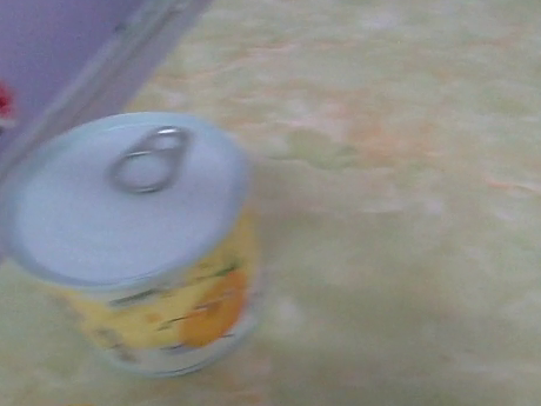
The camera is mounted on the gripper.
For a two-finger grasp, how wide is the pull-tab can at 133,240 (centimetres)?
9.5

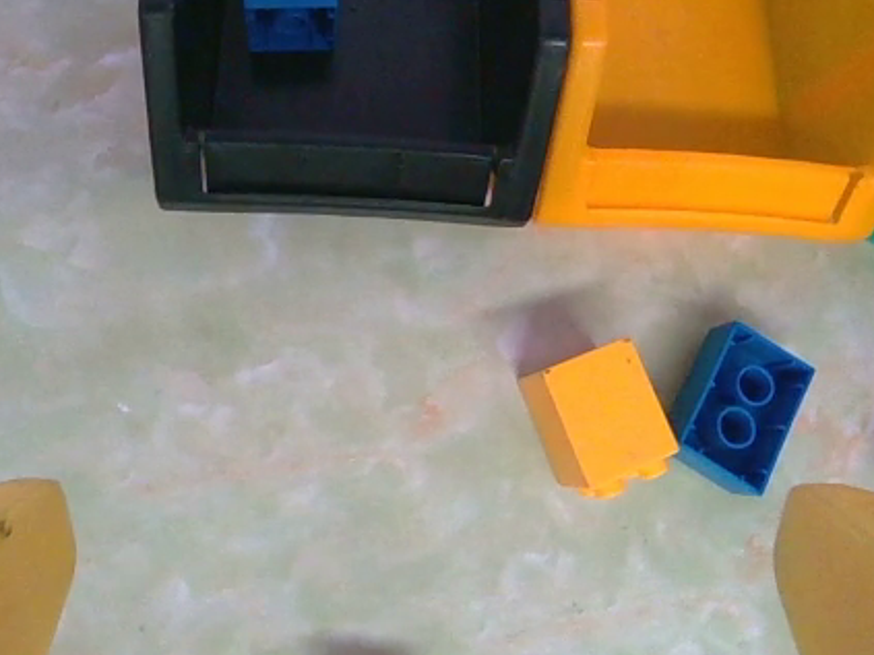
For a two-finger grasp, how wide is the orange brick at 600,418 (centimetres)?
4.0

